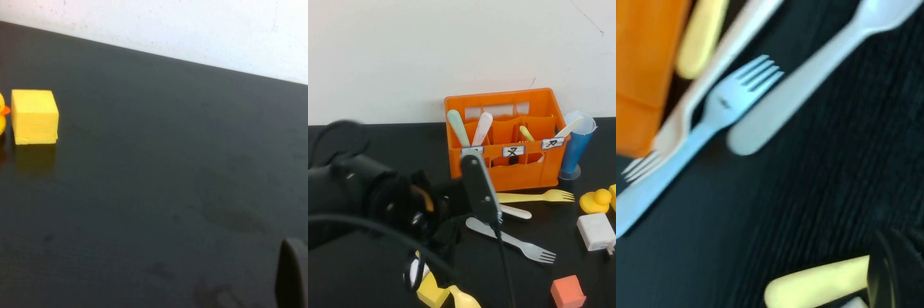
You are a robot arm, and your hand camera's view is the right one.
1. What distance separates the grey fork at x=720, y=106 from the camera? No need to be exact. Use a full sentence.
The grey fork at x=720, y=106 lies at roughly 25 cm from the camera.
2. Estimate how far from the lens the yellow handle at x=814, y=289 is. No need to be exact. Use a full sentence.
The estimated depth of the yellow handle at x=814, y=289 from the camera is 23 cm.
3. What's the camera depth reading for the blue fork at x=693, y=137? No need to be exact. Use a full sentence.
In camera coordinates, the blue fork at x=693, y=137 has a depth of 26 cm.
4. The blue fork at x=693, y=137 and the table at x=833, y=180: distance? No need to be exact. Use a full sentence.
A string stretched from the blue fork at x=693, y=137 to the table at x=833, y=180 would measure 10 cm.
